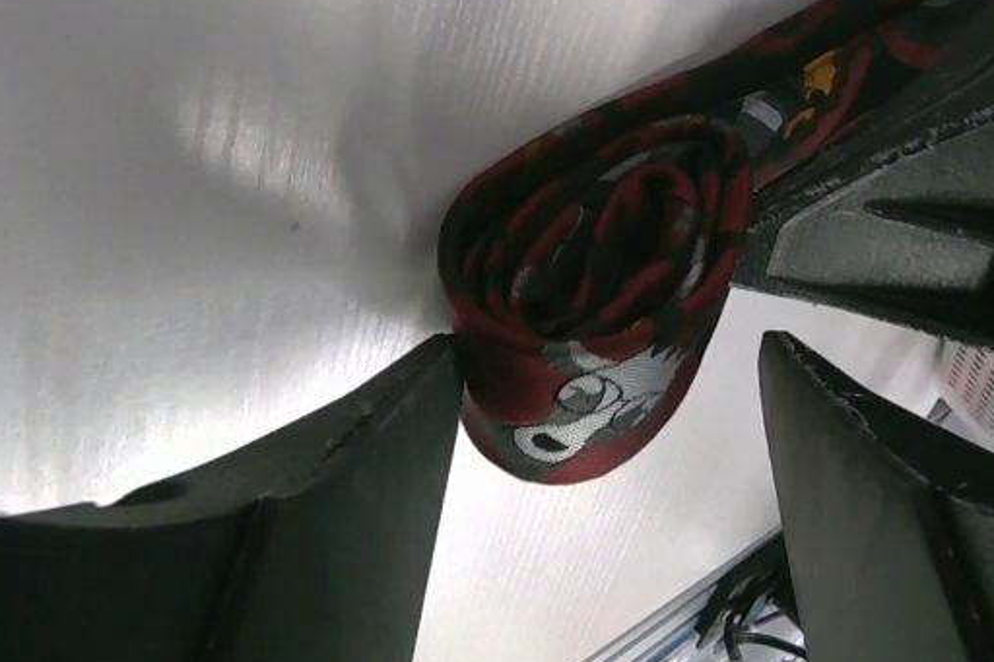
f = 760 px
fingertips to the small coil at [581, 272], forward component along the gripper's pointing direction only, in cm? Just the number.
1.0
